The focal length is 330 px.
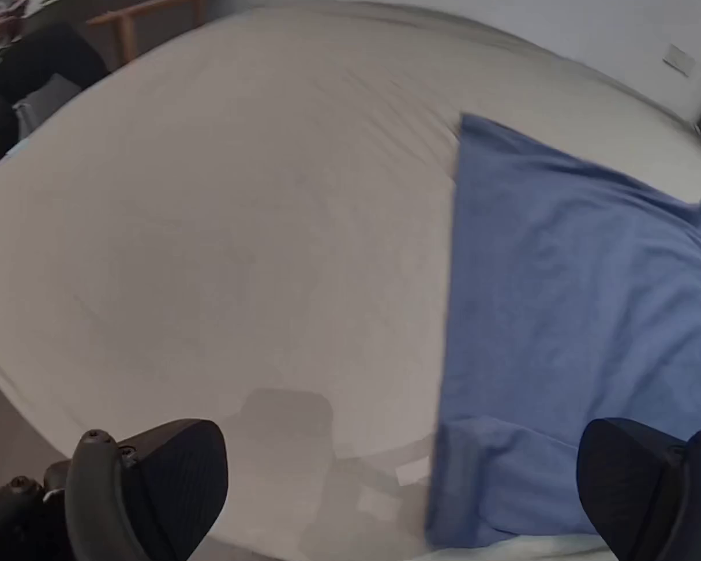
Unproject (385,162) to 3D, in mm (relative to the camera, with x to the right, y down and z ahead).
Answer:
(33, -120, 317)

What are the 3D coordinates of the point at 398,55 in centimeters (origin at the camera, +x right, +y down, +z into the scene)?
(8.1, -45.5, 55.6)

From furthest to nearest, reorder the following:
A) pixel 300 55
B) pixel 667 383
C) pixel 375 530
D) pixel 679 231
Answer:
pixel 300 55, pixel 679 231, pixel 667 383, pixel 375 530

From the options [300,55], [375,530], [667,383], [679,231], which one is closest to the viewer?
[375,530]

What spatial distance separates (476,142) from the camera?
356 mm

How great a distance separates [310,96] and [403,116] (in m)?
0.132

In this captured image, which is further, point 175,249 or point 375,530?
point 175,249

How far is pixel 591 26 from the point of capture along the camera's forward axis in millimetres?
769

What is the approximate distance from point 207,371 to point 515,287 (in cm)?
23.0

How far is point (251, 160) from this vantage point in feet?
1.016

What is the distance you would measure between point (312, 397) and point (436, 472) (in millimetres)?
85

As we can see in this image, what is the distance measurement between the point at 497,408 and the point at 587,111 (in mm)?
699

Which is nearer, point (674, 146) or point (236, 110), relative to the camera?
point (236, 110)

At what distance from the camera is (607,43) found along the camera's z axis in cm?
78.8

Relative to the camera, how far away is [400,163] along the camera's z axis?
31.9cm

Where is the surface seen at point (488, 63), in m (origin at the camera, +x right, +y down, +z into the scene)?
(0.308, -0.514, 0.610)

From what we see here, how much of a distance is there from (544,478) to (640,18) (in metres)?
1.589

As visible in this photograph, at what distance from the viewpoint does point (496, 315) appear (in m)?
0.221

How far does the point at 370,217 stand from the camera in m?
0.269

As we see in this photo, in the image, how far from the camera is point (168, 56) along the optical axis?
543 millimetres

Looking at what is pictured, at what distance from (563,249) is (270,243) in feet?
0.855

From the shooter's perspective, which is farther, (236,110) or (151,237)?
(236,110)

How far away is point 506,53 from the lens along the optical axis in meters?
0.718
